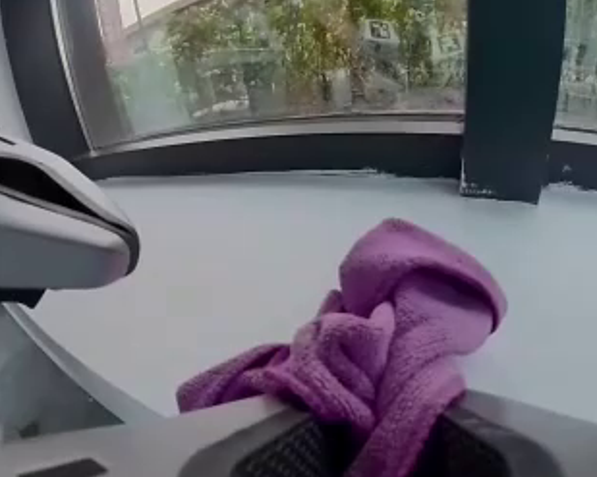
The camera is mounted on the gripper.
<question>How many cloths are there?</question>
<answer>Just one</answer>
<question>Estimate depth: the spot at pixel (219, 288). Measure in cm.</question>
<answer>21.7 cm.</answer>
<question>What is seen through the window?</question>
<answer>Green trees or bushes</answer>
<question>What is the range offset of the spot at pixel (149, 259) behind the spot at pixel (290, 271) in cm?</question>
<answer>6.6 cm.</answer>
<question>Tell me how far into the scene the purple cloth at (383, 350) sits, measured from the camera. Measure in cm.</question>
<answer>8.7 cm.</answer>
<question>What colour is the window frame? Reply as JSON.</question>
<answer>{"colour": "black"}</answer>
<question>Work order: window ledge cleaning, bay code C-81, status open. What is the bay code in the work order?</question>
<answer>The bay code is C-81.</answer>
